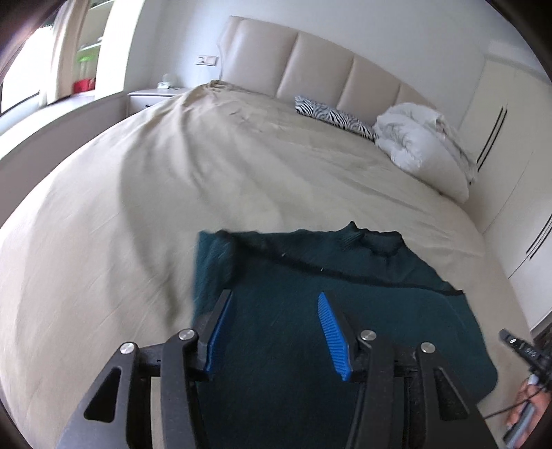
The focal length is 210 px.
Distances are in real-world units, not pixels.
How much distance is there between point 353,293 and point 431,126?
3.296ft

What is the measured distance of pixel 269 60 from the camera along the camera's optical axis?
100.3 centimetres

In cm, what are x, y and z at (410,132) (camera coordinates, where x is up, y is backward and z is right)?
(50.5, -76.0, 63.5)

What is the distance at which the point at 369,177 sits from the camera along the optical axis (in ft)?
1.78

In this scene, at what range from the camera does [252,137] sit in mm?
458

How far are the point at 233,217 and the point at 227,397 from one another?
0.620 ft

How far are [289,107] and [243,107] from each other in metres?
0.48

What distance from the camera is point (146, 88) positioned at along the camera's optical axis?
104.8 centimetres

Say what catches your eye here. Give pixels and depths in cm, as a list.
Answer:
- beige bed (173,193): 23.6 cm

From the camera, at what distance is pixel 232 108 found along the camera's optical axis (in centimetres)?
63.9

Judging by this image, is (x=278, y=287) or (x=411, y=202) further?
(x=411, y=202)

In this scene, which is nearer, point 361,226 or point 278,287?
point 278,287

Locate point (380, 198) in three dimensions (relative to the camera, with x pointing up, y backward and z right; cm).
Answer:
(9.5, -45.1, 24.5)

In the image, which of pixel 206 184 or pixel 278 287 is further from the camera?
pixel 206 184

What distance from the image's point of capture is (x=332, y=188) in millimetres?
389

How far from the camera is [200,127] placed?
0.42 m

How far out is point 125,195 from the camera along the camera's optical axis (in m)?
0.21

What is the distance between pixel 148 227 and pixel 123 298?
8.5 cm
